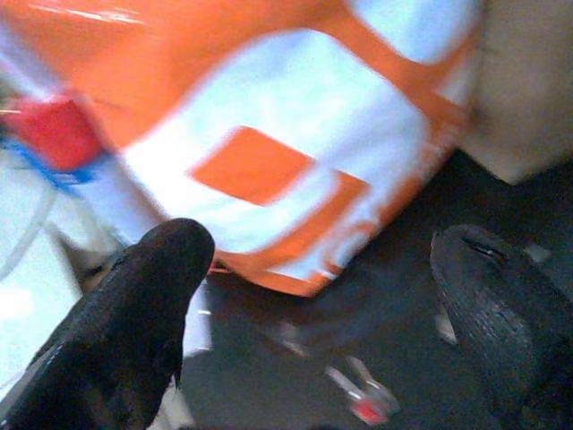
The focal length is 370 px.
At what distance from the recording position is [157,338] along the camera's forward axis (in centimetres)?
7.0

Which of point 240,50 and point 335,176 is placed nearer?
point 240,50

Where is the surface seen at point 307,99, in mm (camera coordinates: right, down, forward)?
(10, -68, 214)

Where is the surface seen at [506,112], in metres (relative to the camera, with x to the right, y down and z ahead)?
(0.194, -0.093, 0.324)

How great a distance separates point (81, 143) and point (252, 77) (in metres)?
0.152

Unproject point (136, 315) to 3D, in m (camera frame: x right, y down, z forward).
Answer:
(-0.027, 0.018, 0.064)

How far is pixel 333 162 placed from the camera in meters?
0.246

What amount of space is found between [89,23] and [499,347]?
0.216 meters

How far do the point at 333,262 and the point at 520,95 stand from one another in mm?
210

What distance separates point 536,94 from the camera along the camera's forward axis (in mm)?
290

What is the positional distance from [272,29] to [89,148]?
6.77 inches

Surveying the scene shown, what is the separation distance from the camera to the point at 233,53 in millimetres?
186

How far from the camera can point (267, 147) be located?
0.732 feet

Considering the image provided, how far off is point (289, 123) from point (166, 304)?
0.164 meters

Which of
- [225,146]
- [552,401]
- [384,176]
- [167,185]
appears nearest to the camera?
[552,401]

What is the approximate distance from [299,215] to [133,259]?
0.633ft

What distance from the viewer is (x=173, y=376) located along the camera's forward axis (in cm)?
7.6

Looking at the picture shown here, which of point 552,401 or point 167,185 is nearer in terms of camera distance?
point 552,401

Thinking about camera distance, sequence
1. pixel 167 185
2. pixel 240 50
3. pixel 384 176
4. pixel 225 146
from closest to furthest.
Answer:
pixel 240 50 → pixel 225 146 → pixel 167 185 → pixel 384 176

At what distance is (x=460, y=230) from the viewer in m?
0.089

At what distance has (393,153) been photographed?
0.273 metres

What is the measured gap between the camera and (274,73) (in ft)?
0.652
